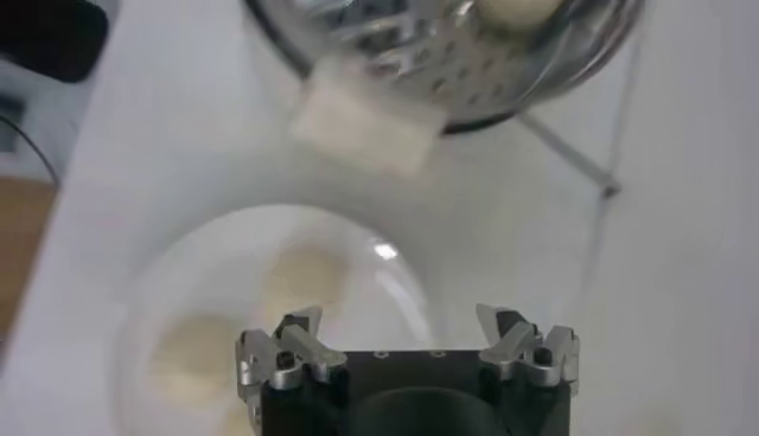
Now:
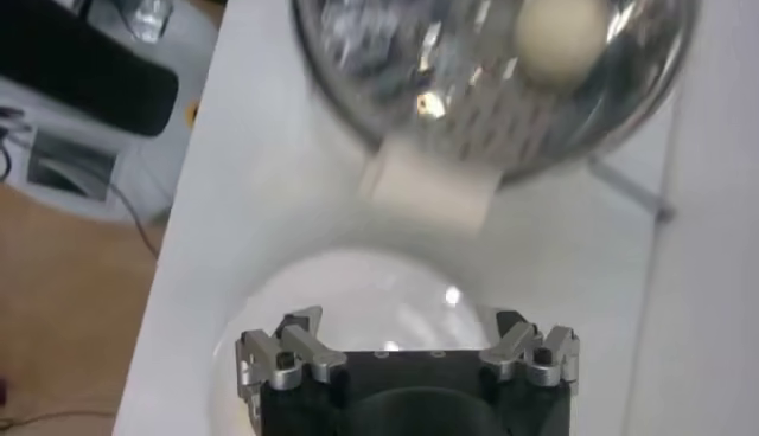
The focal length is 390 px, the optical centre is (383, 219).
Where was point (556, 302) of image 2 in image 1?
[500, 274]
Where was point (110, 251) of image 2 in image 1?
[24, 214]
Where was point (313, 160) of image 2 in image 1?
[248, 106]
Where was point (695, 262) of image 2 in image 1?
[635, 239]
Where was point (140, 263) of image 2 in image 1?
hidden
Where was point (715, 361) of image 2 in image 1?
[645, 336]
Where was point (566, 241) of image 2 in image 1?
[513, 211]
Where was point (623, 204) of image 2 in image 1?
[571, 178]
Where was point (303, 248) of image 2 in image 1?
[231, 202]
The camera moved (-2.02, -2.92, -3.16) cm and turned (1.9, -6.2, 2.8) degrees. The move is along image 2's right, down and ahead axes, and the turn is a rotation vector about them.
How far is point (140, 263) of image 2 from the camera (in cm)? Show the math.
Same point in image 1: hidden, so can't triangulate
Depth by eye ≈ 110.1 cm
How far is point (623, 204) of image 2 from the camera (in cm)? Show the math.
Same point in image 1: (571, 178)
Lens distortion: small
Without the rotation = (571, 178) rotated by (-1.9, 6.2, -2.8) degrees = (623, 178)
Shift in y = 178 − 204 = -26 px
Pixels from centre = 178 − 219 = -41 px
Depth = (focal length × move down − pixels from centre × move ahead) / shift = (390 × (-2.92) − (-41) × (-3.16)) / (-26) = (-1138.8 − 129.56) / (-26) = -1268.36 / (-26) = 48.8 cm
